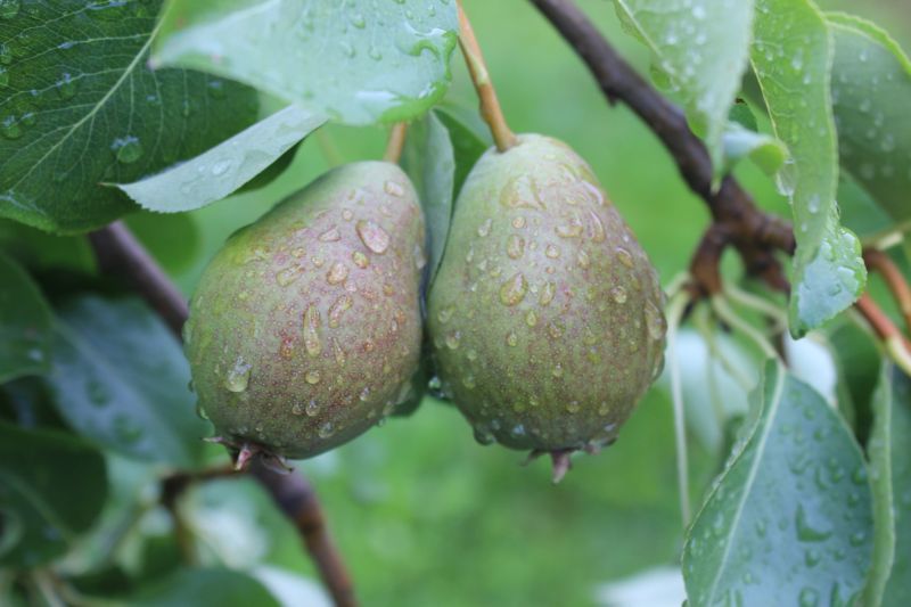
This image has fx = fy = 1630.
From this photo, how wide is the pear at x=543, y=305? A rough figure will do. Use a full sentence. A gripper closing on the pear at x=543, y=305 needs an opening of about 0.04 m.
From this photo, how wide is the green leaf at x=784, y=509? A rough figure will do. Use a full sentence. A gripper closing on the green leaf at x=784, y=509 needs an opening of about 0.04 m.
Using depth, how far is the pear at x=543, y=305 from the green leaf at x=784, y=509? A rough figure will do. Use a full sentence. The vector from the pear at x=543, y=305 to the green leaf at x=784, y=509 has a length of 0.07 m.
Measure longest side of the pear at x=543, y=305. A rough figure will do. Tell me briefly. At its longest, the pear at x=543, y=305 measures roughly 0.06 m.
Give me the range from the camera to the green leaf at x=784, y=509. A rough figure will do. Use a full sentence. The distance between the lens and the green leaf at x=784, y=509 is 0.33 m.
